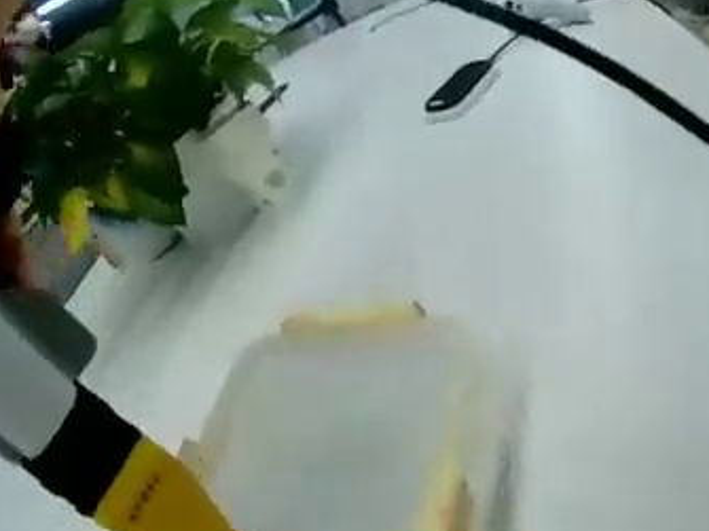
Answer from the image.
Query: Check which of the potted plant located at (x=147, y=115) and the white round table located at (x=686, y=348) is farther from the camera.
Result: the potted plant
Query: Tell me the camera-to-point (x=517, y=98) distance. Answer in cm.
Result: 39.4 centimetres
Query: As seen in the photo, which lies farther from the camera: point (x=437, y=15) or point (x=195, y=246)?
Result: point (x=437, y=15)
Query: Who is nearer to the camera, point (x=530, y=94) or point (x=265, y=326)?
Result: point (x=265, y=326)
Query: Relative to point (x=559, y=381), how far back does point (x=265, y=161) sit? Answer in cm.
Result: 26.9 centimetres
